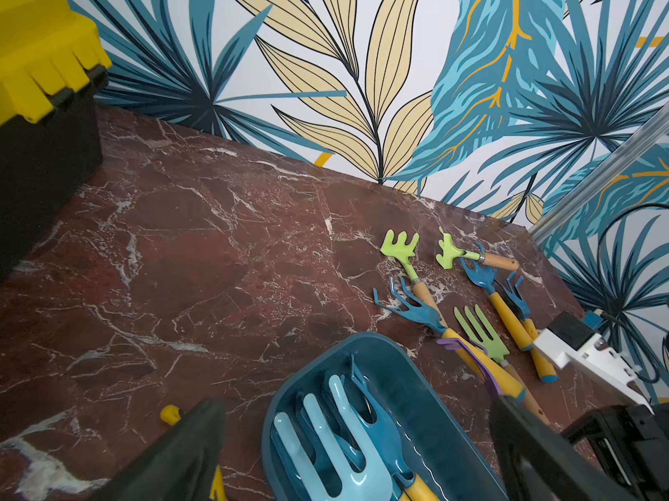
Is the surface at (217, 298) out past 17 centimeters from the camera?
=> Yes
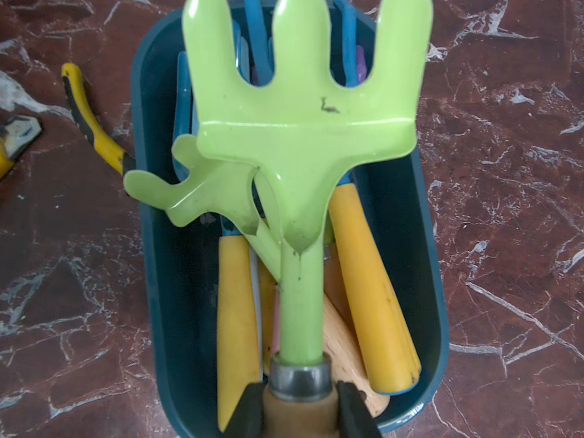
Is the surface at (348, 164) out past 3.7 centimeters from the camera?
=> Yes
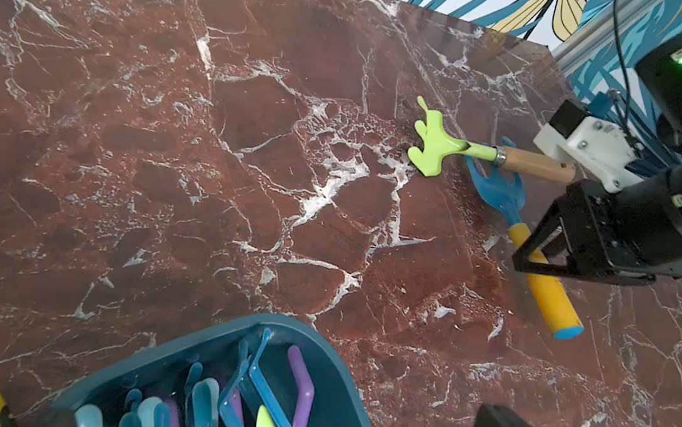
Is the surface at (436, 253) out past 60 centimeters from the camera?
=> No
